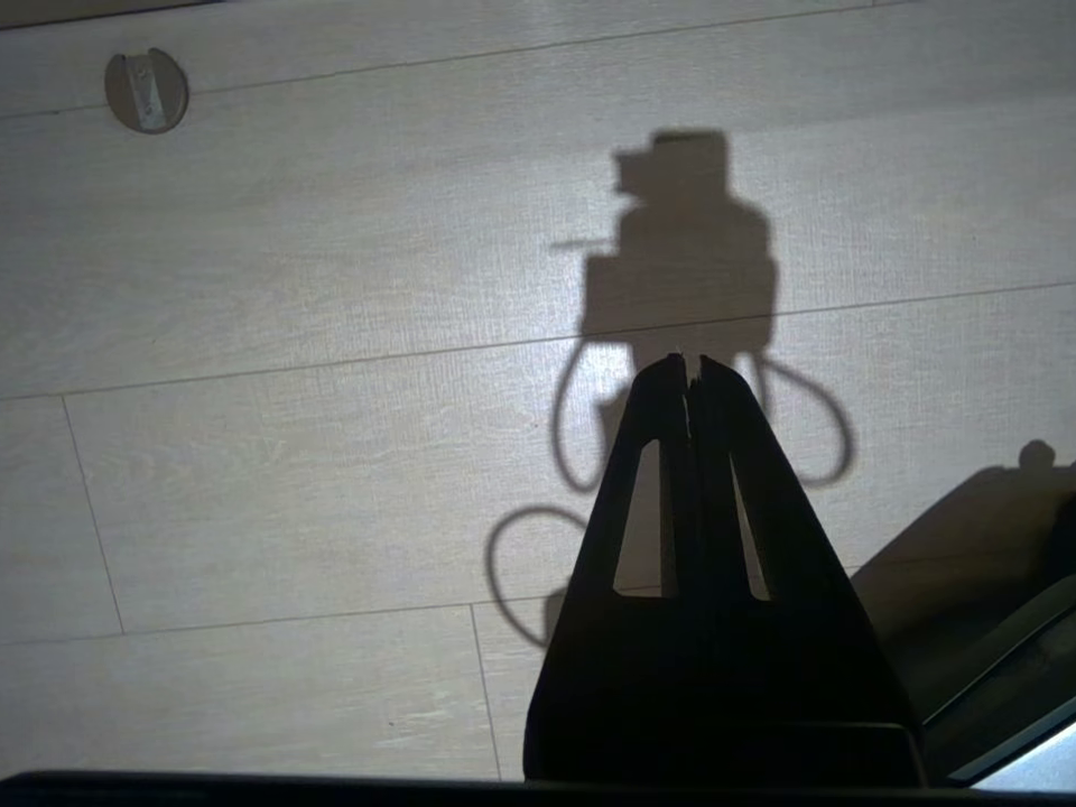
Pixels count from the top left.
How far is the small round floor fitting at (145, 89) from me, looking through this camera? Depth: 0.503 metres.
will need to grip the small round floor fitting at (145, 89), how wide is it 0.060 metres
